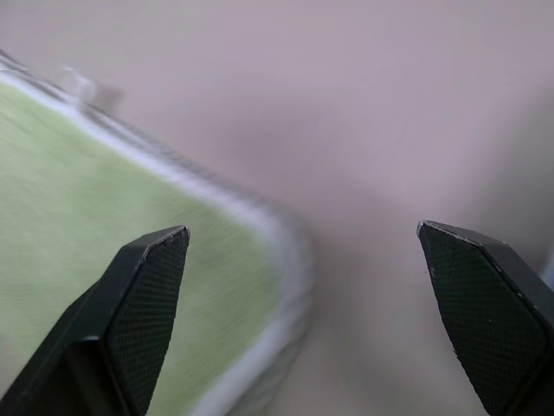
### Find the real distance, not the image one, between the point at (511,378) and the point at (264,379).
about 8.8 cm

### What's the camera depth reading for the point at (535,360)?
about 5.8 cm

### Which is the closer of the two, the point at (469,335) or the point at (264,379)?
the point at (469,335)

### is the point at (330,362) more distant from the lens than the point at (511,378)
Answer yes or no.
yes

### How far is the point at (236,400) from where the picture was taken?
about 12.7 cm

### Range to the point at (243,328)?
about 13.9 cm

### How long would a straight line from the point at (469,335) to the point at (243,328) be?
about 8.7 cm

